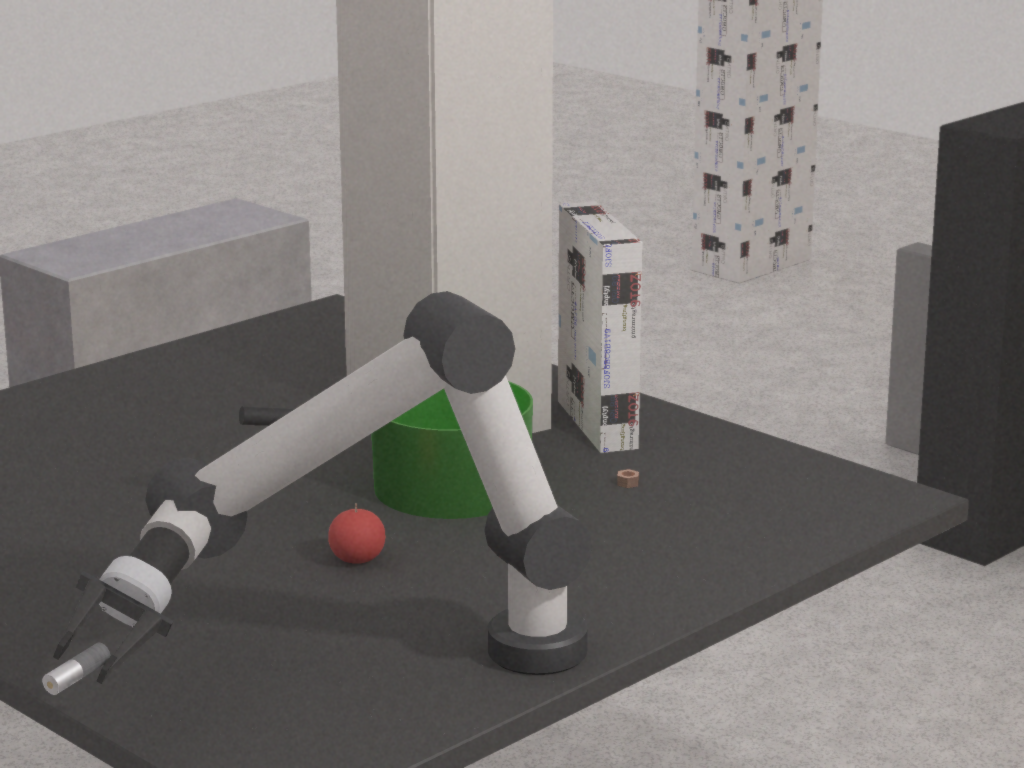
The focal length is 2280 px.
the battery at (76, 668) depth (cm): 213
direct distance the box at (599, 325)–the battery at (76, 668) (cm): 98
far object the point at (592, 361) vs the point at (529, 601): point at (592, 361)
